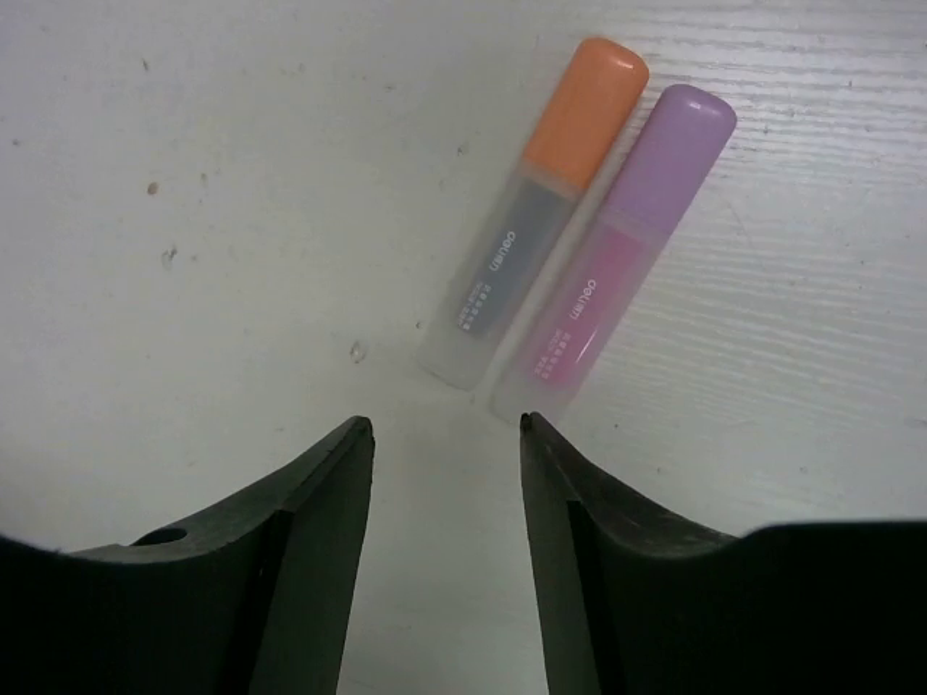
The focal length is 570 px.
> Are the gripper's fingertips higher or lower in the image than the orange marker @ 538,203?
lower
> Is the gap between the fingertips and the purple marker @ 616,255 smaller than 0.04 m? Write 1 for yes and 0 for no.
0
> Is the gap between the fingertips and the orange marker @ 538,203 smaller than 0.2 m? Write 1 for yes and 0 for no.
1
